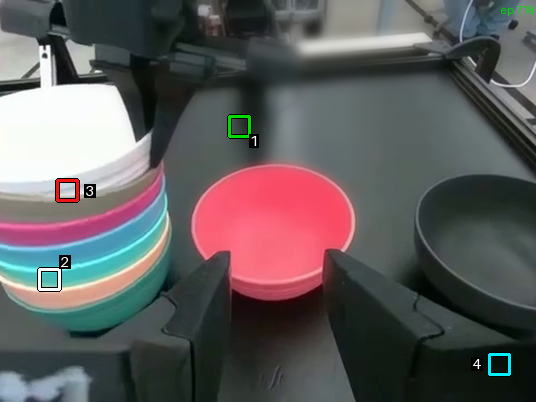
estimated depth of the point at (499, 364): 0.04 m
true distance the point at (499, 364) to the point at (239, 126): 0.56 m
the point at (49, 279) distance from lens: 0.25 m
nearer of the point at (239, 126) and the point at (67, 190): the point at (67, 190)
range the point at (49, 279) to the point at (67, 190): 0.08 m
